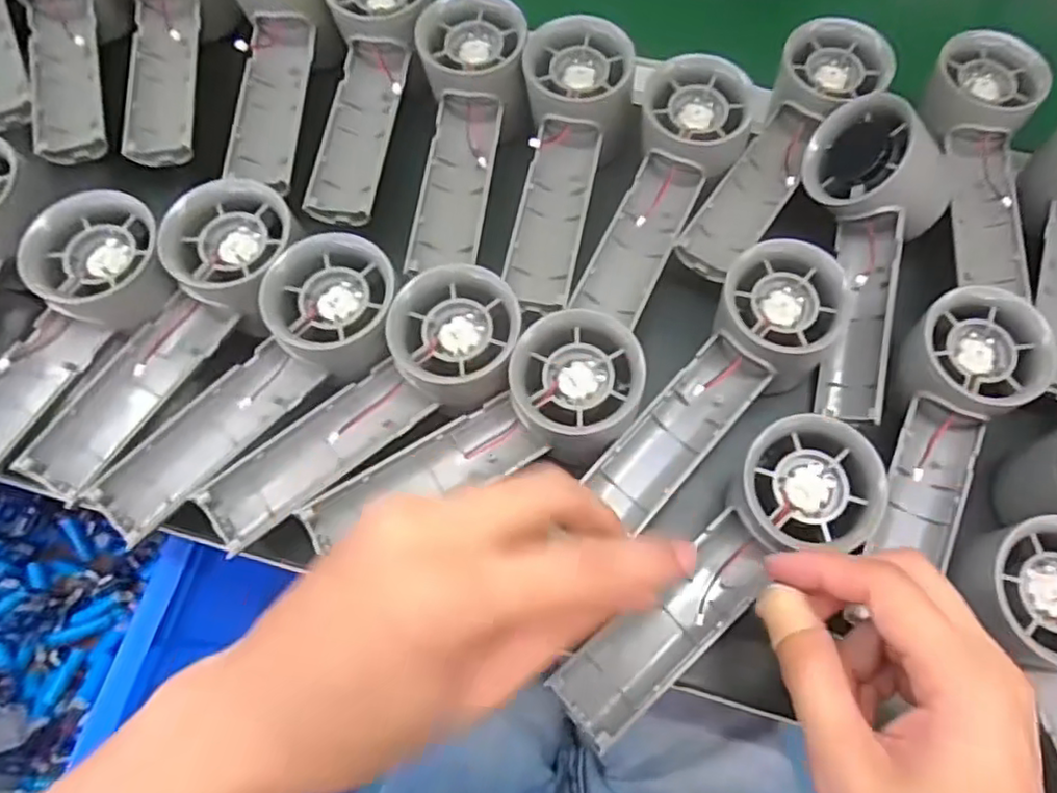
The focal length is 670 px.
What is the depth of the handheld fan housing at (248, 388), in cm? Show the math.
Endpoints: (380, 249), (127, 541)
Real size ≈ 17.2 cm
Size in pixels = √((380 - 127)² + (541 - 249)²) = 386 px
Depth = focal length · real size / size in pixels = 670 · 17.2 / 386 = 29.9 cm
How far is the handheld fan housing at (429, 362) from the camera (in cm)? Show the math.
Endpoints: (194, 501), (517, 302)
Real size ≈ 16.9 cm
Size in pixels = √((517 - 194)² + (501 - 302)²) = 379 px
Depth = focal length · real size / size in pixels = 670 · 16.9 / 379 = 29.9 cm
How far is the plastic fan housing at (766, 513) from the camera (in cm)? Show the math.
Endpoints: (555, 695), (869, 442)
Real size ≈ 16.7 cm
Size in pixels = √((869 - 555)² + (695 - 442)²) = 403 px
Depth = focal length · real size / size in pixels = 670 · 16.7 / 403 = 27.8 cm
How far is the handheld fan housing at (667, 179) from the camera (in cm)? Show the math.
Endpoints: (719, 56), (626, 325)
Real size ≈ 14.5 cm
Size in pixels = √((719 - 626)² + (325 - 56)²) = 285 px
Depth = focal length · real size / size in pixels = 670 · 14.5 / 285 = 34.1 cm
